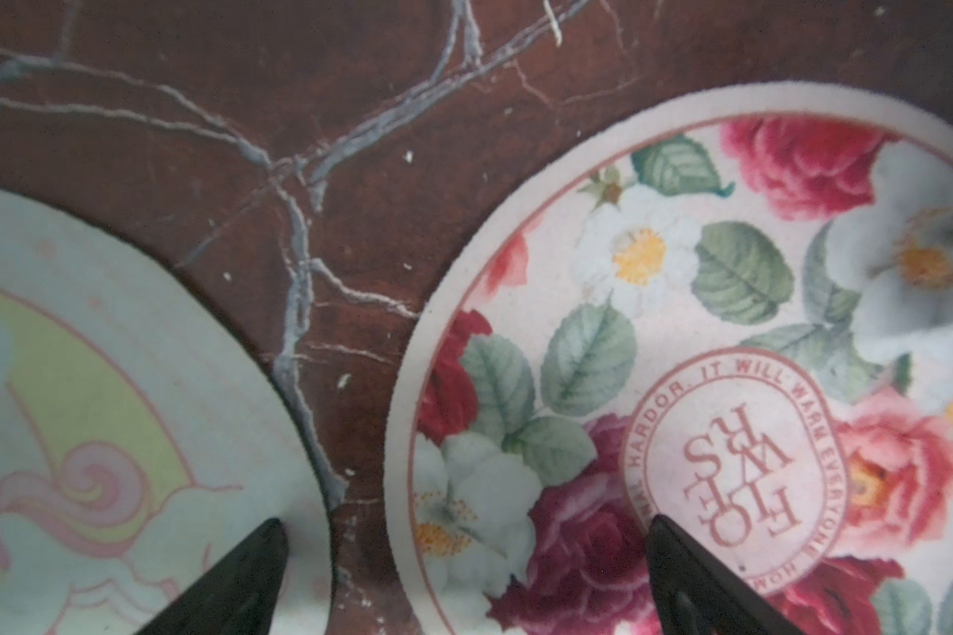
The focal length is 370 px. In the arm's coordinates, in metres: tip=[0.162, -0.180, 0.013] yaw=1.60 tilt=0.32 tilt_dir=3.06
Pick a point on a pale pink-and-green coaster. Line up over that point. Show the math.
Pale pink-and-green coaster: pixel (56, 396)
Spot straight below the gripper: (465, 525)
Offset right in the image ≈ -0.102 m
Offset up in the image ≈ 0.035 m
Image right, in the arm's axes = (cos(yaw), sin(yaw)) = (cos(1.60), sin(1.60)) = (-0.029, 1.000)
Image up, in the arm's axes = (-sin(yaw), cos(yaw)) = (-1.000, -0.029)
Move = offset right × image right + offset up × image up = -0.102 × (-0.029, 1.000) + 0.035 × (-1.000, -0.029) = (-0.032, -0.103) m
New position = tip + move = (0.162, -0.180) + (-0.032, -0.103) = (0.130, -0.283) m
Length of the move = √((-0.032)² + (-0.103)²) = 0.108 m
Lined up before moving (within 0.02 m)? 0.108 ≥ 0.02, so no
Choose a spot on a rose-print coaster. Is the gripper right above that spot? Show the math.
Rose-print coaster: pixel (736, 282)
Spot straight below the gripper: (465, 525)
Offset right in the image ≈ 0.065 m
Offset up in the image ≈ 0.060 m
Image right, in the arm's axes = (cos(yaw), sin(yaw)) = (cos(1.60), sin(1.60)) = (-0.029, 1.000)
Image up, in the arm's axes = (-sin(yaw), cos(yaw)) = (-1.000, -0.029)
Move = offset right × image right + offset up × image up = 0.065 × (-0.029, 1.000) + 0.060 × (-1.000, -0.029) = (-0.062, 0.063) m
New position = tip + move = (0.162, -0.180) + (-0.062, 0.063) = (0.100, -0.117) m
Length of the move = √((-0.062)² + 0.063²) = 0.088 m
Lined up (within 0.02 m)? 0.088 ≥ 0.02, so no
